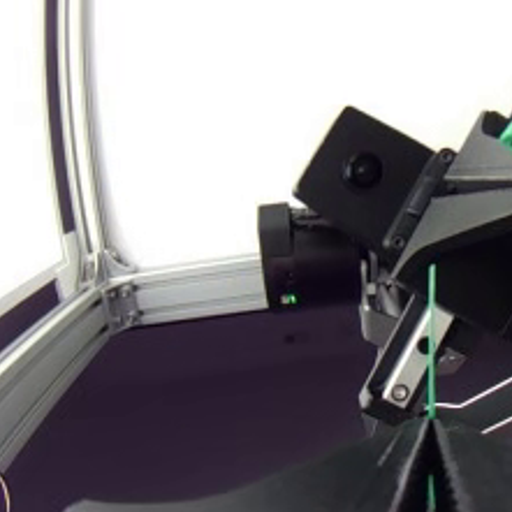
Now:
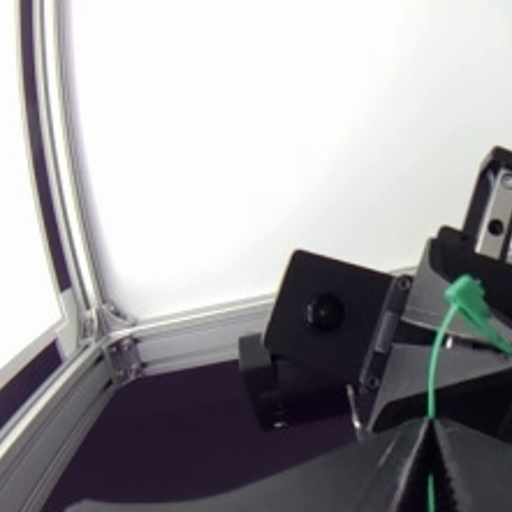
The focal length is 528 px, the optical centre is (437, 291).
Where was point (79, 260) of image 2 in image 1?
[85, 200]
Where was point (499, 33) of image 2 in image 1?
out of view
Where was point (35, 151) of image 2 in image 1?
[50, 92]
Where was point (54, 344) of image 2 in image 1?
[53, 283]
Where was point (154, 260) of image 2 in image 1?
[159, 208]
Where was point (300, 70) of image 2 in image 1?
[319, 30]
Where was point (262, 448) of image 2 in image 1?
[251, 418]
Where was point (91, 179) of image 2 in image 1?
[103, 124]
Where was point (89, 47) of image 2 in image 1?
out of view
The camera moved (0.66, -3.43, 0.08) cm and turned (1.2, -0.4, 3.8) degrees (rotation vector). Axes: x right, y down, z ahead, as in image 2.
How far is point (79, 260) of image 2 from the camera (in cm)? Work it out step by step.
In image 1: (85, 200)
Lens distortion: too large to triangulate
Depth by eye ~ 63.4 cm
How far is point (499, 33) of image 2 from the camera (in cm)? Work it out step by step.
In image 1: out of view, so can't triangulate
Depth by eye ~ 73.4 cm
